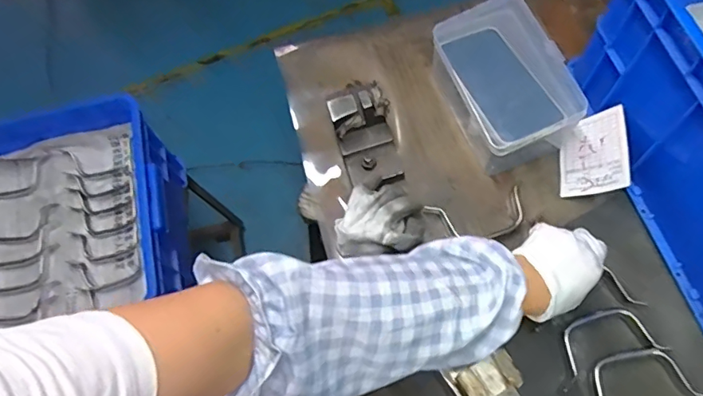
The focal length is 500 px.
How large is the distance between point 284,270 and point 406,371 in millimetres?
132

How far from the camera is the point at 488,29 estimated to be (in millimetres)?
607

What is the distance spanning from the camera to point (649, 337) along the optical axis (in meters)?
0.494

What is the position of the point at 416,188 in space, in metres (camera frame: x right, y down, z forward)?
(0.076, -0.012, 0.581)

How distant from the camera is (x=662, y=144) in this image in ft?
1.742

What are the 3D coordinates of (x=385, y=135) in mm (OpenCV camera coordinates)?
(41, -75, 596)

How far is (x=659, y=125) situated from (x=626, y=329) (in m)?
0.221

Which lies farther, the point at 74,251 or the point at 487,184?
the point at 74,251

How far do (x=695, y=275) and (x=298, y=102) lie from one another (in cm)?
49.4

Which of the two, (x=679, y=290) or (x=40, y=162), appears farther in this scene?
(x=40, y=162)

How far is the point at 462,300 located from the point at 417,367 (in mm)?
63

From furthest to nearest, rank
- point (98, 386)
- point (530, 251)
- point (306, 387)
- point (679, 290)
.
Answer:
point (679, 290), point (530, 251), point (306, 387), point (98, 386)

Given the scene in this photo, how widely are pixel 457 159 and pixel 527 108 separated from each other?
0.102 metres

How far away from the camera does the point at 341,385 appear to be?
382 mm

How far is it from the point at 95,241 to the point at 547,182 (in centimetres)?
67.3

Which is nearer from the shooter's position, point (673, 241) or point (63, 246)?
point (673, 241)

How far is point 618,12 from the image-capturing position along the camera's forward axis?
19.59 inches

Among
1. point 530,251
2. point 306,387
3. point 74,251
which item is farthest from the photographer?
point 74,251

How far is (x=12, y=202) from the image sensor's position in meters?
0.833

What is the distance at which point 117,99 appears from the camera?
79.4 centimetres

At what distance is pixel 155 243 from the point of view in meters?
0.747

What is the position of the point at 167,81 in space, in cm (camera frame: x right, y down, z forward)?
(-56.4, -36.2, 159.2)

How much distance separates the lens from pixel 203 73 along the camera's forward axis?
1644 mm
